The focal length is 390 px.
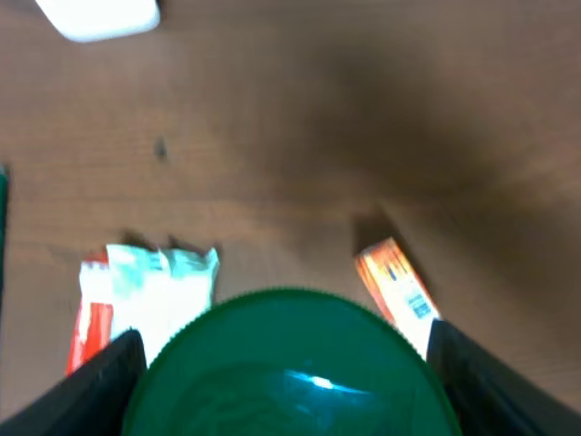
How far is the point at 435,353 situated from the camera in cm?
8.1

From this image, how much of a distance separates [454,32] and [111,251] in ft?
1.123

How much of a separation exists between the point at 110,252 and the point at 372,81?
254 mm

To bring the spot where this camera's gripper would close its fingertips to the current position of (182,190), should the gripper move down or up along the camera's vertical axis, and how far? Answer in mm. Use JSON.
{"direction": "up", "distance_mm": 57}

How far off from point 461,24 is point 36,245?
40.7cm

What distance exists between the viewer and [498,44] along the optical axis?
1.145ft

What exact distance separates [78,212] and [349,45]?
0.269 meters

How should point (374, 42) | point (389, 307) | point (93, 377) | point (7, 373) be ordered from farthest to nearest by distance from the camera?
point (374, 42), point (7, 373), point (389, 307), point (93, 377)

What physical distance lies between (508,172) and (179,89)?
28.6 centimetres

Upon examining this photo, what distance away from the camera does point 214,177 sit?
32.1 centimetres

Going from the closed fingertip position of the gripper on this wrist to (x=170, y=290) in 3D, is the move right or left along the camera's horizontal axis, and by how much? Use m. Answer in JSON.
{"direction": "left", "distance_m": 0.084}

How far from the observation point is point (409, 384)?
0.075m

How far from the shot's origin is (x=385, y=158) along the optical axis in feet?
1.079

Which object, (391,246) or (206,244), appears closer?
(391,246)

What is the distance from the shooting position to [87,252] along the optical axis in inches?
12.11

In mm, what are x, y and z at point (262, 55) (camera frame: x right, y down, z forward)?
(-25, -142, 340)

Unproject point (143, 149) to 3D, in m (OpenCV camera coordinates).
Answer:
(-0.123, -0.057, 0.323)

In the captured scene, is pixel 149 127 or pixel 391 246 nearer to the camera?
pixel 391 246

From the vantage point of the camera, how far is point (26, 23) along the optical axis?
0.337 m

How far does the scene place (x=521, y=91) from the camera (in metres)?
0.343

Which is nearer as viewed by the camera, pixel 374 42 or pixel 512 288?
pixel 512 288

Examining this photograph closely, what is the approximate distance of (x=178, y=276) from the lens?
0.282m

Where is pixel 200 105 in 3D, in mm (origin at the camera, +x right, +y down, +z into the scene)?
(-77, -95, 331)

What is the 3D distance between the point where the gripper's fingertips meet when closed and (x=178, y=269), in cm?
20.7

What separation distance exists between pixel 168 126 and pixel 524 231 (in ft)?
1.003

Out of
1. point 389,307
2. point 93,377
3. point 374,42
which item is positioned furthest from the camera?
point 374,42

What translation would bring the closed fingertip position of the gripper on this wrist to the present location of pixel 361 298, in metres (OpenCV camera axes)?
(0.058, 0.029, 0.215)
